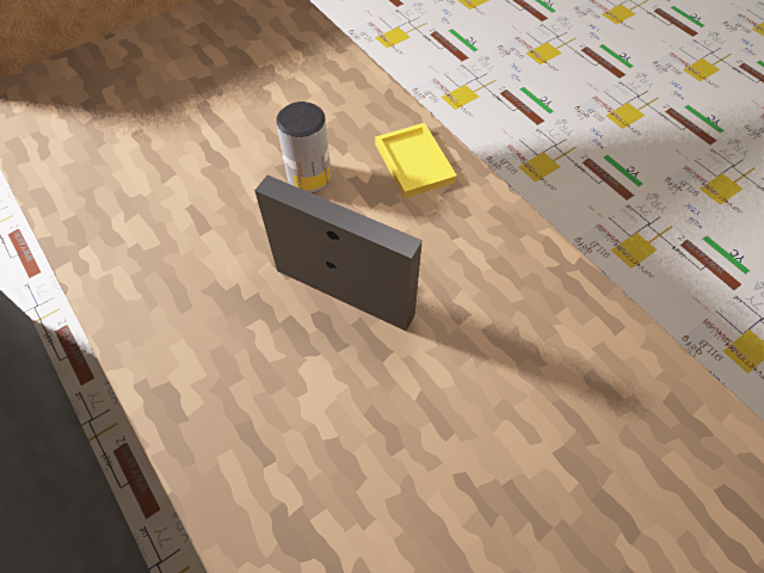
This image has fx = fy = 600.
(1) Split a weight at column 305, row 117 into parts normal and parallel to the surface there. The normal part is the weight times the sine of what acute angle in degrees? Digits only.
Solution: 90
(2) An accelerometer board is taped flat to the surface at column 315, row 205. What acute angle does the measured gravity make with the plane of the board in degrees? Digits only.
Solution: 90
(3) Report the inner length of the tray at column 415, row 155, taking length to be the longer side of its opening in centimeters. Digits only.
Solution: 10
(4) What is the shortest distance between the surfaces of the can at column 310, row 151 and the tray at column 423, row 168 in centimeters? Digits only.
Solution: 8
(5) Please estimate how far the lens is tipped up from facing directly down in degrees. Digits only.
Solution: 31
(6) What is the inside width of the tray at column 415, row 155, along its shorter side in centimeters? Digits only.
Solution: 7
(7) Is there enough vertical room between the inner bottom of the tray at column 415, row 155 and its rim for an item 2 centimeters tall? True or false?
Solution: false
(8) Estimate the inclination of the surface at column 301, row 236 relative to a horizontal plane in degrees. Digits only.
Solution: 90
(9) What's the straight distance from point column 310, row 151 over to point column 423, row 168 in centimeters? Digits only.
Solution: 18
